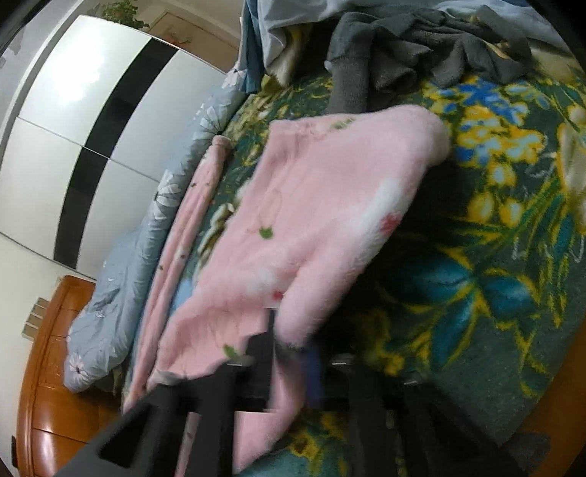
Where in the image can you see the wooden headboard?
(52,374)

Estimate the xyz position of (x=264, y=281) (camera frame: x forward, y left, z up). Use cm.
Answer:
(13.8, 1.7, -2.5)

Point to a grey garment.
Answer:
(414,57)

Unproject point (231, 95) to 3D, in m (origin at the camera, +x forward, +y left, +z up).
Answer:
(0.538, 0.163, 0.392)

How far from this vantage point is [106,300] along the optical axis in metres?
0.86

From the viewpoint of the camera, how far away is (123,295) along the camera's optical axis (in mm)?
732

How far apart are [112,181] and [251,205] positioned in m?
1.88

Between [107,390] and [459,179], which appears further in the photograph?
[107,390]

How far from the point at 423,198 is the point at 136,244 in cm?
97.1

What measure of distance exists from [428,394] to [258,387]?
5.9 centimetres

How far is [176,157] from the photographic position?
62.6 cm

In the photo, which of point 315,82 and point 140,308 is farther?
point 140,308

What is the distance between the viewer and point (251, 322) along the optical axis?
0.15 m

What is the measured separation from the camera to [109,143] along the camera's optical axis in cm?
128.5

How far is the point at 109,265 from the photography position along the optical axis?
113.1 cm

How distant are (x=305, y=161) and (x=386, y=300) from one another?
110mm

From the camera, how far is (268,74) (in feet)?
1.02

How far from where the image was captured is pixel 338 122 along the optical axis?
0.465 ft

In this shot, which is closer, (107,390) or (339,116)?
(339,116)
